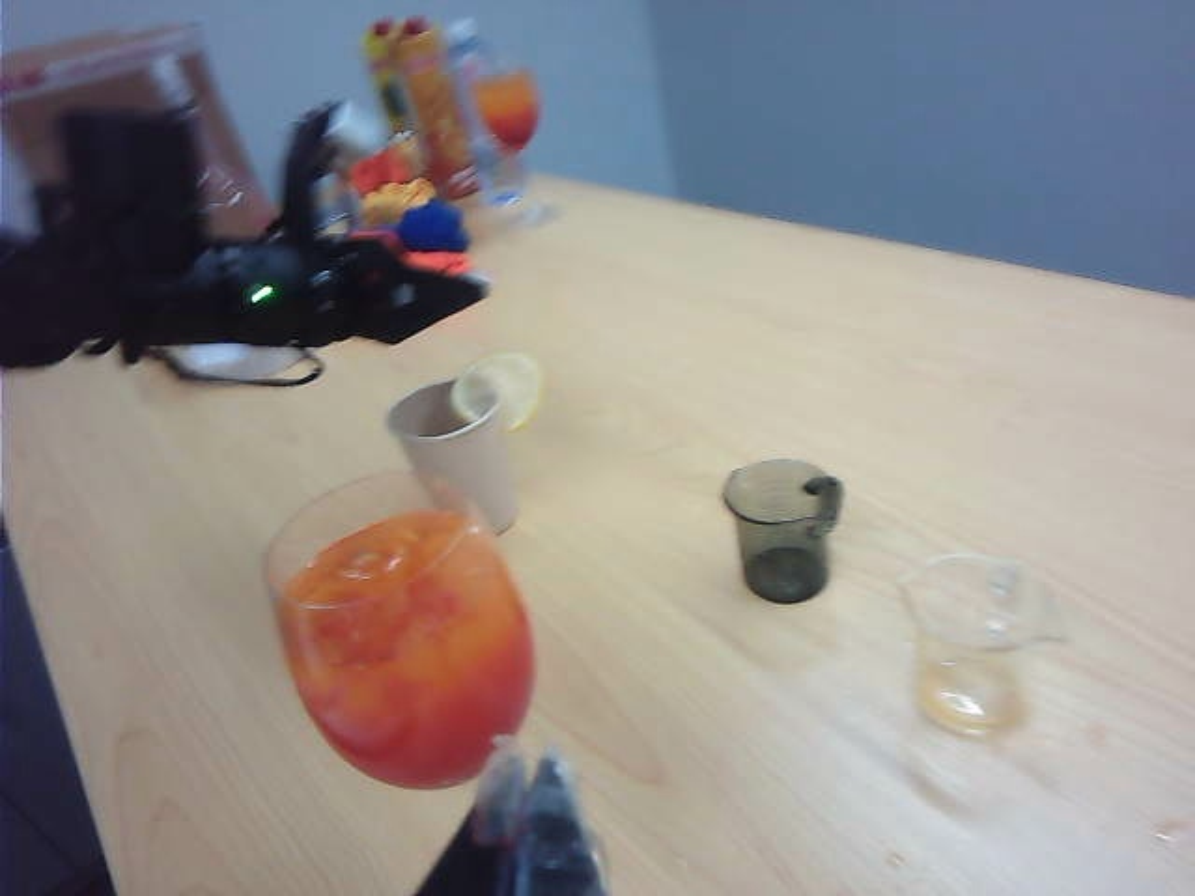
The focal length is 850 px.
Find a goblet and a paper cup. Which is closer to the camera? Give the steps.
Goblet: at (404, 637), depth ~ 24.1 cm
Paper cup: at (458, 456), depth ~ 52.0 cm
Compare the depths: 24.1 < 52.0
Answer: goblet
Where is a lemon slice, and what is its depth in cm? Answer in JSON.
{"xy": [497, 387], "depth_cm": 54.6}
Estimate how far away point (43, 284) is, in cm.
36.6
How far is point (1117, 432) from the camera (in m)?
0.55
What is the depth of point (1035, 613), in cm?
43.7
